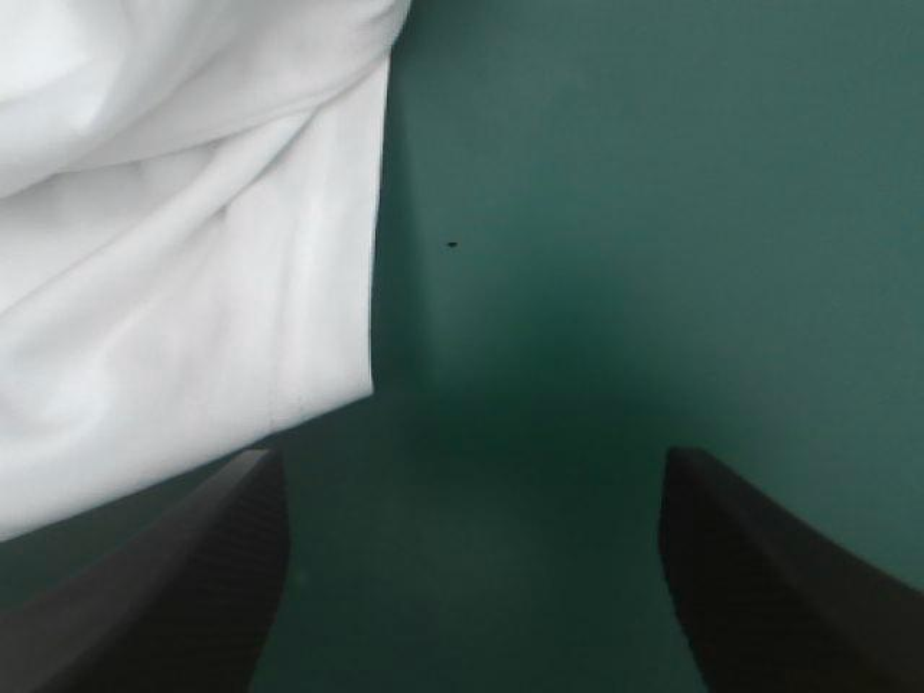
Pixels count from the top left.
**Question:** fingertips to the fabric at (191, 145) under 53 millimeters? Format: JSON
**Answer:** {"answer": false}

